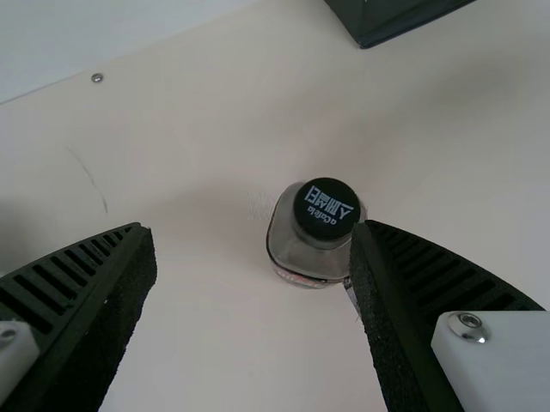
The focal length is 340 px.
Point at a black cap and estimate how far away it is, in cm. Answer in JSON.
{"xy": [327, 206], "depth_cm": 18.8}
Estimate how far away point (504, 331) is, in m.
0.07
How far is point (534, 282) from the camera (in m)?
0.33
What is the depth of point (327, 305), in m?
0.33
